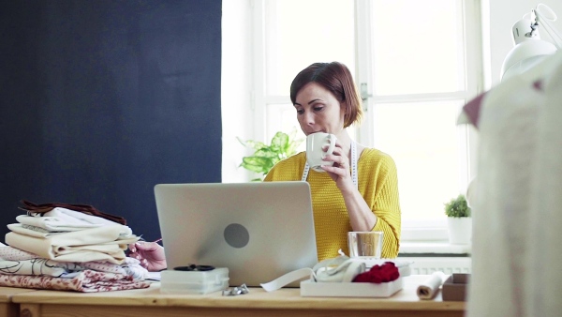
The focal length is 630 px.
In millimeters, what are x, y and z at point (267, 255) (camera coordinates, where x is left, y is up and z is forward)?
(31, -222, 1450)

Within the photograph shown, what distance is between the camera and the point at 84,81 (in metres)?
3.42

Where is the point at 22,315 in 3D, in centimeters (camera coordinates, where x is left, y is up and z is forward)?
(58, -35, 142)

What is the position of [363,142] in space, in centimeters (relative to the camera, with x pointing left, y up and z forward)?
(-47, 9, 357)

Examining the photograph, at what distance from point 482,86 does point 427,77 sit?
0.31m

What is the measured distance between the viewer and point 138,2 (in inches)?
135

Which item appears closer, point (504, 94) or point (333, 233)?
point (504, 94)

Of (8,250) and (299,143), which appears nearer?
(8,250)

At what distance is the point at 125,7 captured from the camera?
3.43 meters

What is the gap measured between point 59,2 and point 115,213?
1214 mm

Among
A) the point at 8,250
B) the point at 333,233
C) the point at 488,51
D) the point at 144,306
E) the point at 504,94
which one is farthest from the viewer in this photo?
the point at 488,51

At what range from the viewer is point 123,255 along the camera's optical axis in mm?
1646

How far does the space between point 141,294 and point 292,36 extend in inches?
102

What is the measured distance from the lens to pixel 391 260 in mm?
1509

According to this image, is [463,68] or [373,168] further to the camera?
[463,68]

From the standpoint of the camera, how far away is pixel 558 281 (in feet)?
1.69

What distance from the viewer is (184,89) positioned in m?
3.34

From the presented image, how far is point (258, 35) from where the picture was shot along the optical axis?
3.76 meters

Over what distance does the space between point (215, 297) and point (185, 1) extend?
94.9 inches

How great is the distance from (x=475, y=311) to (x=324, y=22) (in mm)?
3322

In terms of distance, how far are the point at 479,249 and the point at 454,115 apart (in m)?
3.13

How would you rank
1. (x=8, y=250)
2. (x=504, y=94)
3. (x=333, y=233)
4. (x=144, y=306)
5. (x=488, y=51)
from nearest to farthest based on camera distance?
(x=504, y=94)
(x=144, y=306)
(x=8, y=250)
(x=333, y=233)
(x=488, y=51)

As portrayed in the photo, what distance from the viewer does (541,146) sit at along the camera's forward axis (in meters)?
0.52
